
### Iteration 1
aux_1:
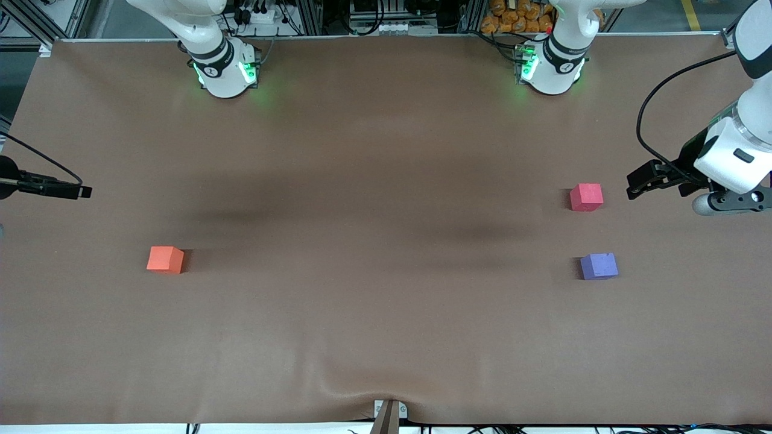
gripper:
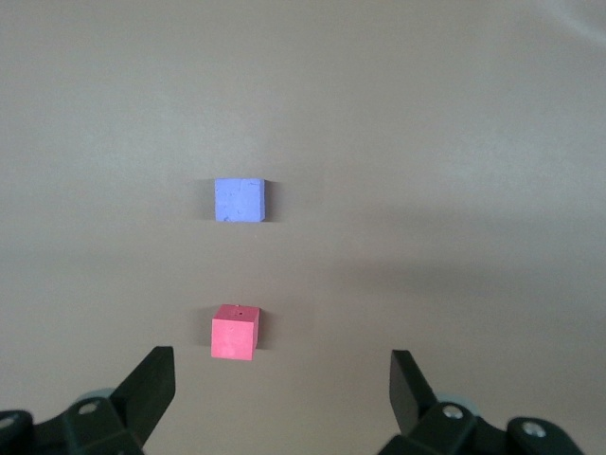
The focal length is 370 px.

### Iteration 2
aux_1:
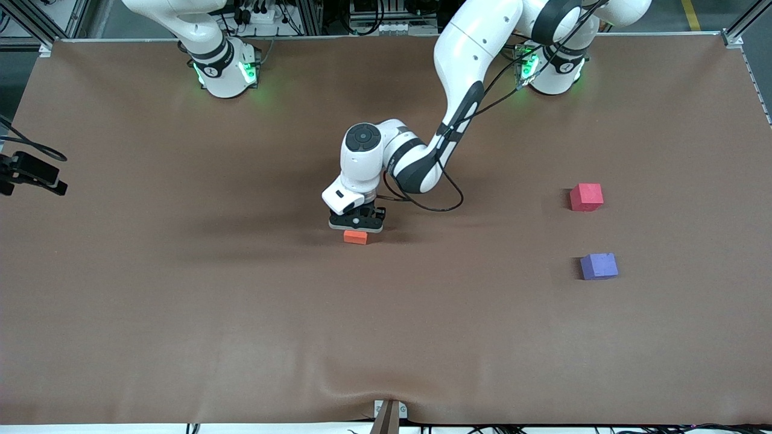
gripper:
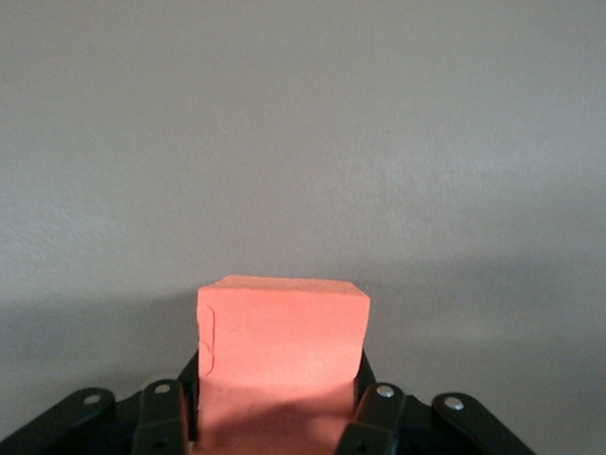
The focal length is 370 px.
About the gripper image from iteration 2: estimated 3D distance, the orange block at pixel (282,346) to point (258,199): 90 mm
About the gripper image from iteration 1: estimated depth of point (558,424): 606 mm
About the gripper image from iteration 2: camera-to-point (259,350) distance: 127 mm
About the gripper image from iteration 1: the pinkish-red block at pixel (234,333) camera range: 527 mm
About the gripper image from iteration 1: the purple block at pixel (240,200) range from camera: 500 mm
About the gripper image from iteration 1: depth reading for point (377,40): 526 mm
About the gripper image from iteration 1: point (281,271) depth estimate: 574 mm
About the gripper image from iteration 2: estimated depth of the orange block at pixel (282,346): 127 mm
